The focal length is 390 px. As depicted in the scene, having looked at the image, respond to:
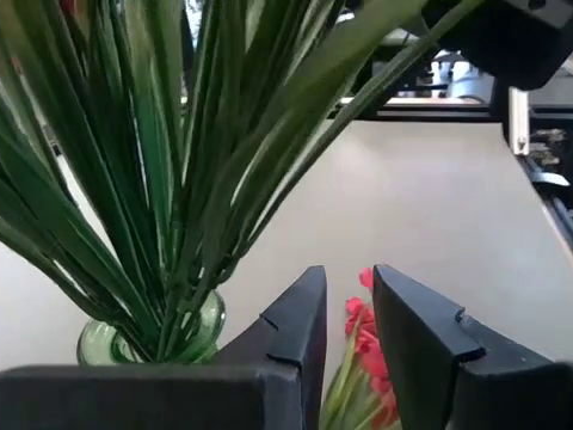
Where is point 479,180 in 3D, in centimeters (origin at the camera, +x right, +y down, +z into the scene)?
(24.9, -4.4, 48.3)

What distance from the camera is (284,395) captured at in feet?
0.157

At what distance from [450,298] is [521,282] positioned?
0.226ft

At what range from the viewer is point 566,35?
148mm

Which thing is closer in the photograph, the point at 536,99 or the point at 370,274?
the point at 370,274

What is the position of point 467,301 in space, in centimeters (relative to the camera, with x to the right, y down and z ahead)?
(15.2, 7.2, 31.3)

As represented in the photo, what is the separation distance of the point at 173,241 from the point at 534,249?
0.374 metres

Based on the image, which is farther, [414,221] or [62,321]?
[414,221]

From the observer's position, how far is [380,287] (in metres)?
0.092

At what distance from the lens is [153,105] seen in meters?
0.098

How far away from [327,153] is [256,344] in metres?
0.544

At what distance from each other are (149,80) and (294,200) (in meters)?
0.383

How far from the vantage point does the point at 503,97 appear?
0.620 metres

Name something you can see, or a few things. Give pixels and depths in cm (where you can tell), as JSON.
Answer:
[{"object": "green vase", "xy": [153, 341]}, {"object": "red blossom", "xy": [363, 338], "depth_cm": 26.9}]

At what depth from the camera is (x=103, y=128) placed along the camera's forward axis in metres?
0.097

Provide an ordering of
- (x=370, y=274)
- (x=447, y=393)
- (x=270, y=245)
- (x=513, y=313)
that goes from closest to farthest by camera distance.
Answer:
(x=447, y=393), (x=513, y=313), (x=370, y=274), (x=270, y=245)

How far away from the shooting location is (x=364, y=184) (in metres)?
0.499

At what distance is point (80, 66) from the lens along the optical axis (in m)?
0.090
